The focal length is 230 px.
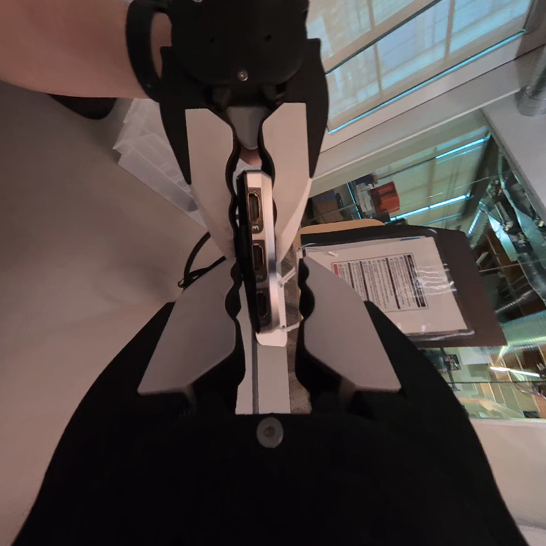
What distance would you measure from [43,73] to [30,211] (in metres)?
0.133

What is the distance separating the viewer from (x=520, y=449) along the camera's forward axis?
2637 millimetres

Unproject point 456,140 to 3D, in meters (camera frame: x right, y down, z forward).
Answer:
(2.832, -2.046, 3.540)

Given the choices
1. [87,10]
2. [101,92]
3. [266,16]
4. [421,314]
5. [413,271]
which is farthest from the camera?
[413,271]

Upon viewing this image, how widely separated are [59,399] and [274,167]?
1.010 ft

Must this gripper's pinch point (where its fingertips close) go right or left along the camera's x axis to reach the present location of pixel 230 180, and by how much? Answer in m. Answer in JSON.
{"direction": "left", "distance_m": 0.025}

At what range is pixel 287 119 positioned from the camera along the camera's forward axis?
13.0 cm

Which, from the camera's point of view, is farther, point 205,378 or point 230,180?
point 230,180

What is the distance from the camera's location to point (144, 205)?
0.372 m

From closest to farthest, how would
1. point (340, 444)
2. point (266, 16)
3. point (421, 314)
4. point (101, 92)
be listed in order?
1. point (340, 444)
2. point (266, 16)
3. point (101, 92)
4. point (421, 314)

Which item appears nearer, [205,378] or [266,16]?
[205,378]

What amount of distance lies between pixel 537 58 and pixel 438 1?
4.280ft

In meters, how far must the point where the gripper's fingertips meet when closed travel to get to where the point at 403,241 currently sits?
0.493

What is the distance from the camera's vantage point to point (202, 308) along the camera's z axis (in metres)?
0.090

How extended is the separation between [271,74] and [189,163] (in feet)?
0.215

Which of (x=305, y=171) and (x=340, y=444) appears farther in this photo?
(x=305, y=171)

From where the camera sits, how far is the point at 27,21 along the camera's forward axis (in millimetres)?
186

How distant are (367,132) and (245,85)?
12.424 feet

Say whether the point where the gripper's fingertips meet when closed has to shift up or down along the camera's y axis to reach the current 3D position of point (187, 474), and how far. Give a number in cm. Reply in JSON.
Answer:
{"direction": "down", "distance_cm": 4.6}

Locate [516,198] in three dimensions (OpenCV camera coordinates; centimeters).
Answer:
(314.0, -95.9, 295.3)

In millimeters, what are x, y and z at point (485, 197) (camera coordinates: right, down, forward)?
(3506, -1249, 3788)

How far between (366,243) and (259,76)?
1.586 ft

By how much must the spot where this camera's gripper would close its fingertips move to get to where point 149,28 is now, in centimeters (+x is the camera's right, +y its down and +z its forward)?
(-10.0, -19.2, 4.2)

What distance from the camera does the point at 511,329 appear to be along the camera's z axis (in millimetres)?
4439

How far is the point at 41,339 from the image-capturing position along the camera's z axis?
0.233m

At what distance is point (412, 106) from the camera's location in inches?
114.92

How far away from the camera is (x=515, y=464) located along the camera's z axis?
2.628m
